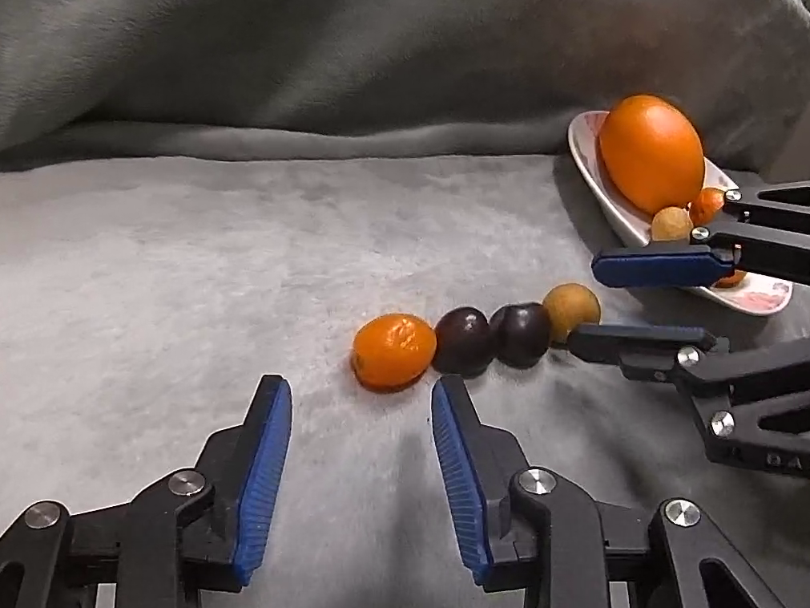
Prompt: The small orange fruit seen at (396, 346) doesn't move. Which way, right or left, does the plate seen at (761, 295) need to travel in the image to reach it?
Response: left

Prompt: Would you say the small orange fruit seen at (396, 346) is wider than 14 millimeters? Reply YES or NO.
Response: YES

